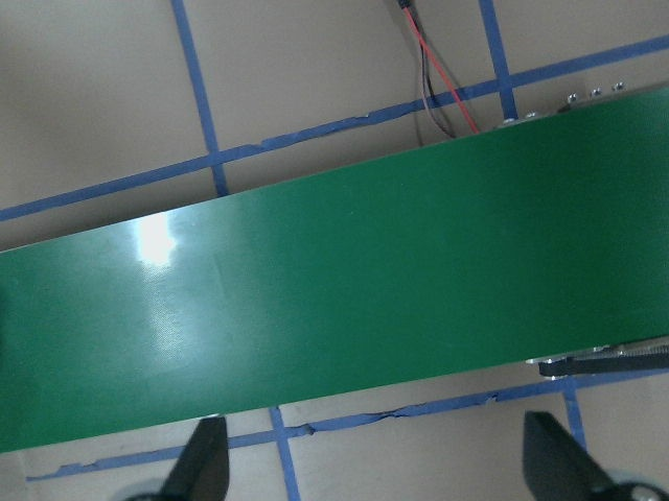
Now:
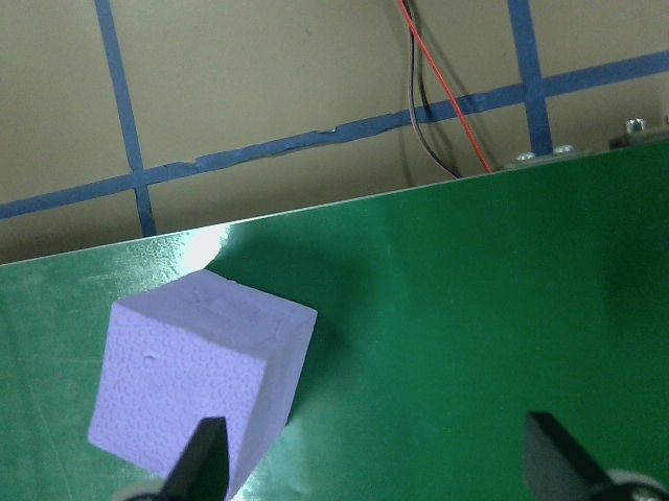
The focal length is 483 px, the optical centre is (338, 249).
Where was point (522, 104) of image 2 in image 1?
[497, 93]
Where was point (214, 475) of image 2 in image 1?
on the gripper
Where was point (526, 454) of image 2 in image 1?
on the gripper
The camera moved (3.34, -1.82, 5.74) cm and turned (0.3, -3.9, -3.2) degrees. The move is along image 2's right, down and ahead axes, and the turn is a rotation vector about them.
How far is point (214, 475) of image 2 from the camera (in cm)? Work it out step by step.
In image 1: it moves with the camera, so can't triangulate
Estimated depth ≈ 13.0 cm
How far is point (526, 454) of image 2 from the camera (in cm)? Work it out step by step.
In image 1: it moves with the camera, so can't triangulate
Estimated depth ≈ 14.6 cm
